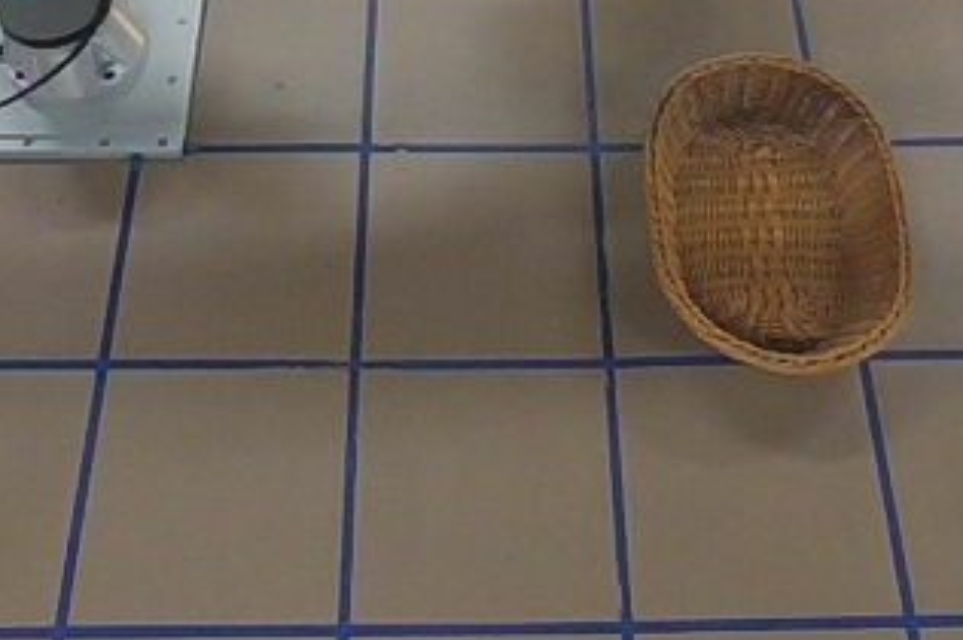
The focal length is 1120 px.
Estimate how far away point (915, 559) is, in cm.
97.2
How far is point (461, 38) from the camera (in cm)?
125.6
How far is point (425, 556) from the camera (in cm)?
97.7
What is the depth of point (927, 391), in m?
1.046
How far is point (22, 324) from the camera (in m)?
1.086
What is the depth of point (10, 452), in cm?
102.5
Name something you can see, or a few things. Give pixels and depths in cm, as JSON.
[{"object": "wicker basket", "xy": [796, 260], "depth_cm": 109.6}]
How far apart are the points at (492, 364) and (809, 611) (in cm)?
34.7
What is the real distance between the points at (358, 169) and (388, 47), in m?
0.162
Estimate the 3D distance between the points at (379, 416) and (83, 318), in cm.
30.7
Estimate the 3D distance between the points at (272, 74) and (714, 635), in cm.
71.5
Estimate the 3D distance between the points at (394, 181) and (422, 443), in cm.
27.9
